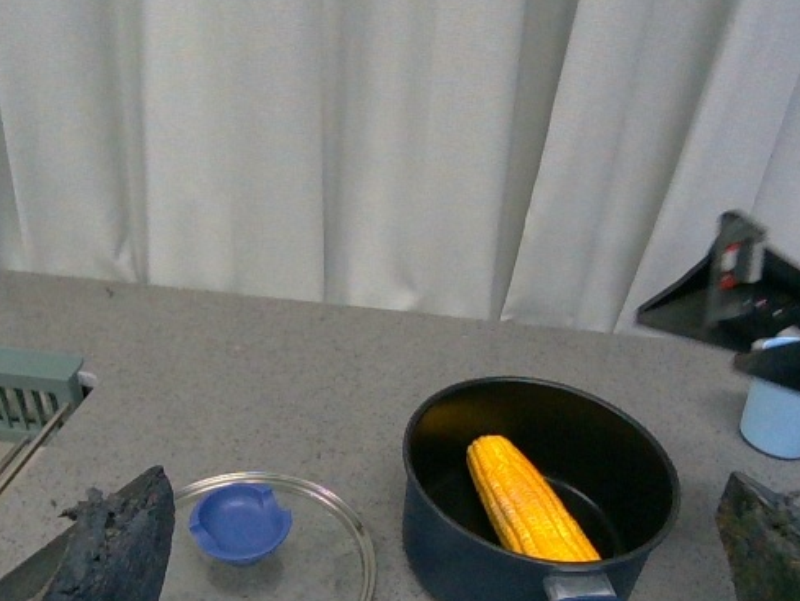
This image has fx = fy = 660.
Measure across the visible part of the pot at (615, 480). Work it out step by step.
Physical span ~ 13.2 cm
Edges: (424, 587), (645, 559)
Apparent span = sqrt((645 - 424)**2 + (587 - 559)**2) = 223 px
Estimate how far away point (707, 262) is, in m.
0.331
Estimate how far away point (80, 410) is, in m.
0.559
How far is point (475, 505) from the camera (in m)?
0.473
